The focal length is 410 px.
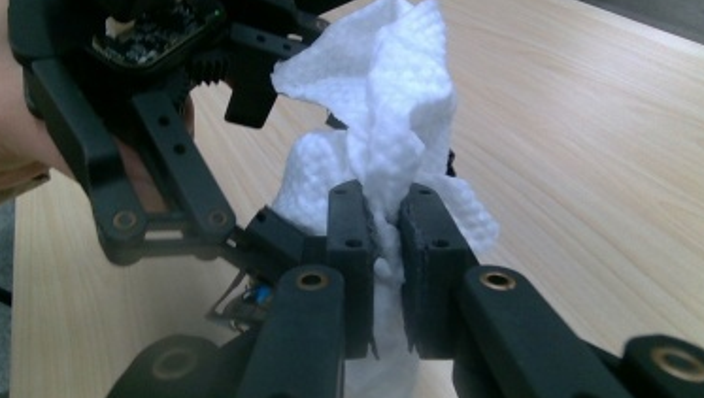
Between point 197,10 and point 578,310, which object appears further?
point 578,310

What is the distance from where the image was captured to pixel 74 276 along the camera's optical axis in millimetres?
313

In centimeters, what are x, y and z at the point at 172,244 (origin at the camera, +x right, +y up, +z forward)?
(-4.9, -1.2, 11.0)

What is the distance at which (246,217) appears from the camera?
322 millimetres

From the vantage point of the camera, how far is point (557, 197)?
28.8 cm

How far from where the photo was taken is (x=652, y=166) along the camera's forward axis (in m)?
0.292

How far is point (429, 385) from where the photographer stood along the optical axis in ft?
0.739

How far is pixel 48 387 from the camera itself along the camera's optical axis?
0.850 feet

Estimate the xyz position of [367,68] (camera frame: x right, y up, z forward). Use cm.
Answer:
(0.5, 4.1, 12.8)

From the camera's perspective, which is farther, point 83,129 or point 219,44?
point 219,44

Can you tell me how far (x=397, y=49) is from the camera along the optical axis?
0.107 meters

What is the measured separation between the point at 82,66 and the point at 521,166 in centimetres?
28.4

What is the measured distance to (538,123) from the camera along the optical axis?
33.6 cm

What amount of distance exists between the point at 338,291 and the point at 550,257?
0.236m

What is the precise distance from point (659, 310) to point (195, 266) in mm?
295

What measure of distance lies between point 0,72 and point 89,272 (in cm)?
23.6

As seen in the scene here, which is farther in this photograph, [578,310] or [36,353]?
[36,353]
